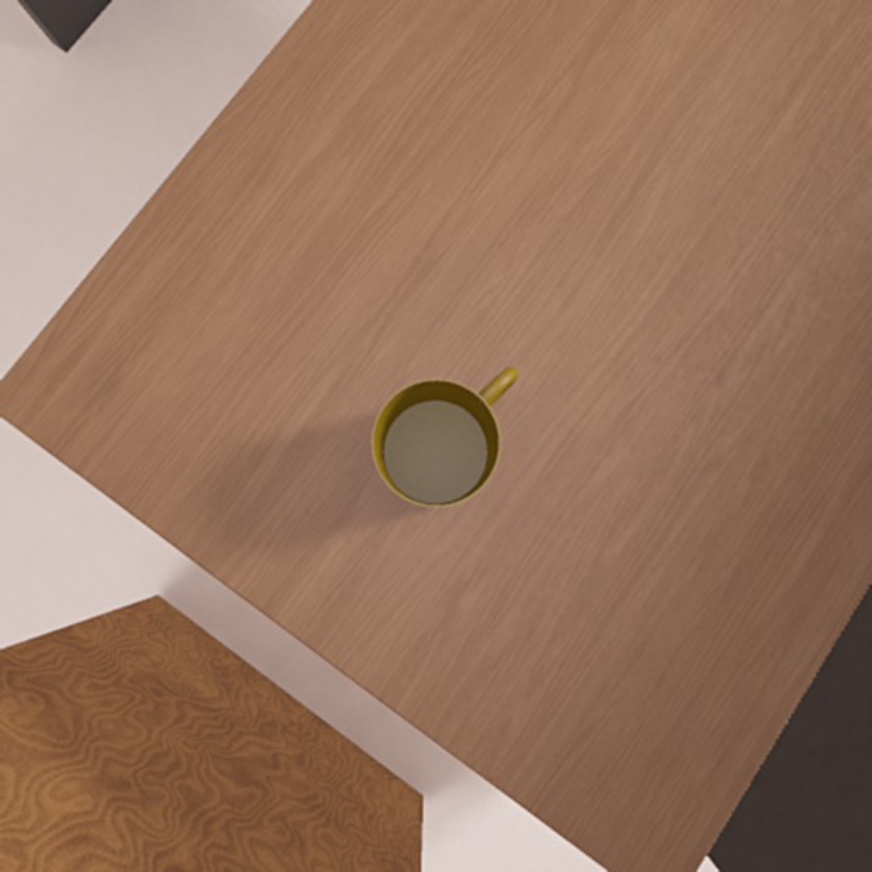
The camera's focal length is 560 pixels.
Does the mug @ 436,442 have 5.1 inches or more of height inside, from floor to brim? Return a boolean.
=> false
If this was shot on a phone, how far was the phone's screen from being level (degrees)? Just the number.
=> 7
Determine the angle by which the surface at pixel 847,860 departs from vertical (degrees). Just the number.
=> 0
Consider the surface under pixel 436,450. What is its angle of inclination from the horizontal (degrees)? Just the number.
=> 0
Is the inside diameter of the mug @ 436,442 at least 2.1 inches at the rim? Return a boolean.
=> true
